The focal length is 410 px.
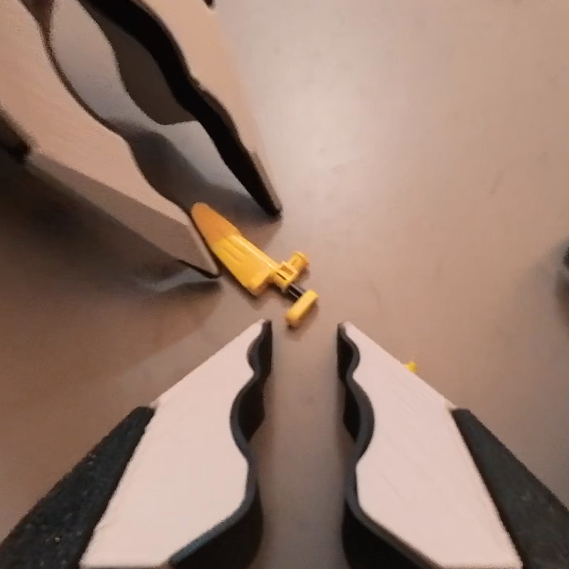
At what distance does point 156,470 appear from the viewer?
75mm

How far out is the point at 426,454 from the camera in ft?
0.247

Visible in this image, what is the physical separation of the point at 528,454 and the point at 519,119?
0.141 metres

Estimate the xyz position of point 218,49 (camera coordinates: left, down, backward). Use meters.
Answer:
(0.020, -0.073, -0.155)

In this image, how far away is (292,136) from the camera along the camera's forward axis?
195mm

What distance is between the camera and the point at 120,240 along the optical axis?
0.594 feet

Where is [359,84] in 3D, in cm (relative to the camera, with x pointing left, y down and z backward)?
(-3.5, -8.5, -20.3)

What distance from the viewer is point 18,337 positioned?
16.7 cm

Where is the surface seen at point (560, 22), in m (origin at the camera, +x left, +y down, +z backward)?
(-0.127, -0.115, -0.207)

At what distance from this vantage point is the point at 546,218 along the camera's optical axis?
167 mm

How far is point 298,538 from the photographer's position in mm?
126

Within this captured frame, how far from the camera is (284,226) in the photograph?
177mm

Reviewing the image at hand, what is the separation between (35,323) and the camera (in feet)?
0.554
